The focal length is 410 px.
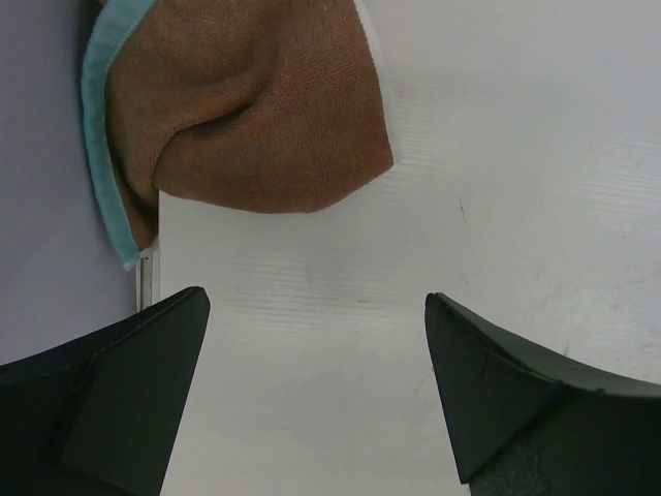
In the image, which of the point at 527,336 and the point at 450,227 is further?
the point at 527,336

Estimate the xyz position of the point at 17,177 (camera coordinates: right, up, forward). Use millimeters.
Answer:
(-143, 35, 184)

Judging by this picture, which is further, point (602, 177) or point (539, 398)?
point (602, 177)

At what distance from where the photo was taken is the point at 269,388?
0.989 feet

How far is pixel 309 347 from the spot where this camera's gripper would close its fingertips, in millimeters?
153

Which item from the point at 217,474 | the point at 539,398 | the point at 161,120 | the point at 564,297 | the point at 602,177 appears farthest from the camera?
the point at 217,474

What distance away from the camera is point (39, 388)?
65 millimetres

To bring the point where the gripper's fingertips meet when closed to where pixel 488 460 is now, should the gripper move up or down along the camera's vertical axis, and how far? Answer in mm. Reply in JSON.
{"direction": "down", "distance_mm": 29}

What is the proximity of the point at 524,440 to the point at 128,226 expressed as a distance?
0.852ft

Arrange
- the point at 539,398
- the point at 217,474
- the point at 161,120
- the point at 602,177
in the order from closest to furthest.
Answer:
the point at 539,398 → the point at 161,120 → the point at 602,177 → the point at 217,474

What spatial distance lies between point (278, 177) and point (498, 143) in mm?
142

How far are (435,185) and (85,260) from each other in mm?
225

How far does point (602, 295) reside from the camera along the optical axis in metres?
0.29

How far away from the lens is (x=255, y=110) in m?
0.21

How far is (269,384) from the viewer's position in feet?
0.99

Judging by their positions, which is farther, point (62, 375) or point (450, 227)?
point (450, 227)

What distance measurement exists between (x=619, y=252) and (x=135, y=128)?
0.33 m

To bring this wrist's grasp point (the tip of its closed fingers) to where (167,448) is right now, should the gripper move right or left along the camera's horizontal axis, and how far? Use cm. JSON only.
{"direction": "left", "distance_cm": 4.2}

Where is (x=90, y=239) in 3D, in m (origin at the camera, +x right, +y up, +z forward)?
(-0.148, 0.008, 0.250)

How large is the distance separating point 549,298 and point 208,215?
0.802 ft

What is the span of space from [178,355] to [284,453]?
0.23 m

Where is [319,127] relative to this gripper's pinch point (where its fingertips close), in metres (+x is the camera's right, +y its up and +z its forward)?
(0.000, 0.085, 0.071)

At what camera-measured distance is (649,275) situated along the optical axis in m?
0.28

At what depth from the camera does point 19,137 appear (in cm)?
18.3

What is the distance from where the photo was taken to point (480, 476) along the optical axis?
0.309ft

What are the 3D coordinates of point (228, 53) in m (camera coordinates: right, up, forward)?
(-0.054, 0.108, 0.219)

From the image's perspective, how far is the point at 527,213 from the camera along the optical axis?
271mm
